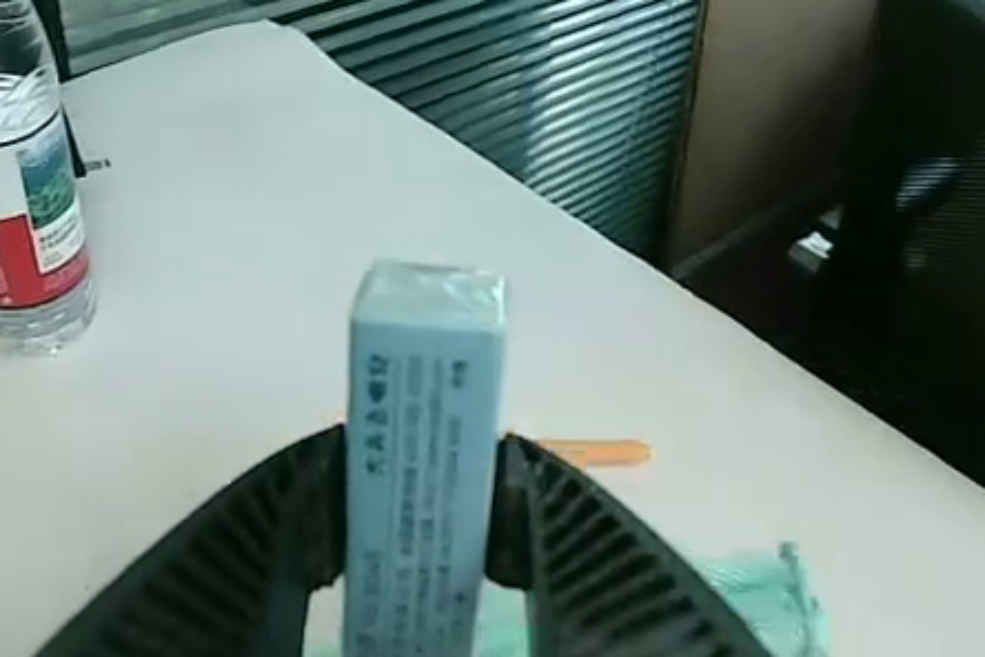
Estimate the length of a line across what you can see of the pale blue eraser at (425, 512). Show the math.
Real size ≈ 1.8 cm
Endpoints: (346, 510), (488, 514)
Size in pixels = √((488 - 346)² + (514 - 510)²) = 142 px
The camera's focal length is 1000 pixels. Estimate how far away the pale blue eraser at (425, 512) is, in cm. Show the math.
Depth = focal length × real size / size in pixels = 1000 × 1.8 / 142 = 12.7 cm
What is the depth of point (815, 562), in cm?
44.9
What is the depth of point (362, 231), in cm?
59.7
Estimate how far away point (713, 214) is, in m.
1.327
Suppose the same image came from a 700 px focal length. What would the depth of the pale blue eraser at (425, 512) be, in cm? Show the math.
Depth = focal length × real size / size in pixels = 700 × 1.8 / 142 = 8.9 cm
